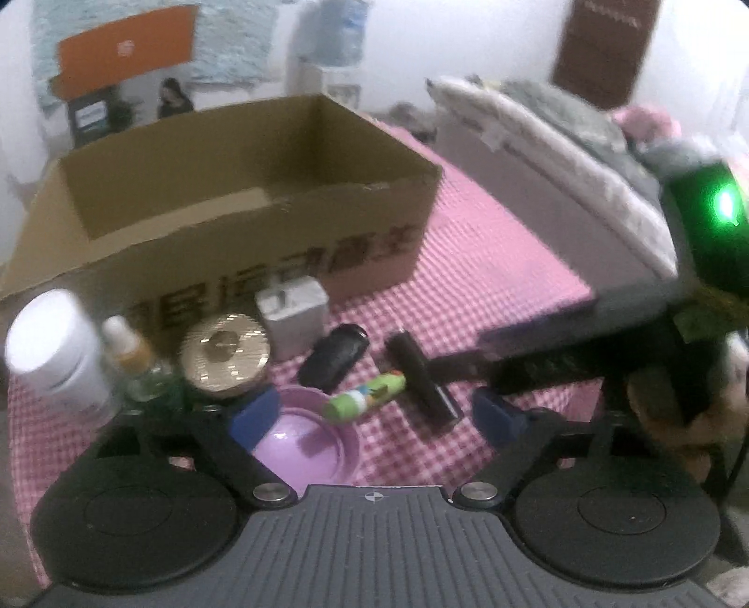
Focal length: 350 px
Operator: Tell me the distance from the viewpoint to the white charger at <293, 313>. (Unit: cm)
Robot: 21.7
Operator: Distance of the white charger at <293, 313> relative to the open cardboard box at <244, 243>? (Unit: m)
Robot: 0.055
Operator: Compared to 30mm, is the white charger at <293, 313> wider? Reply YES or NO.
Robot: YES
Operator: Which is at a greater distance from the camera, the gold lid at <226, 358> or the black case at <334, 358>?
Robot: black case
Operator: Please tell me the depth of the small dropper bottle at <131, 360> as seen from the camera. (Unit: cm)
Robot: 14.2
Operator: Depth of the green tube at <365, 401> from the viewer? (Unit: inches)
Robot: 7.8
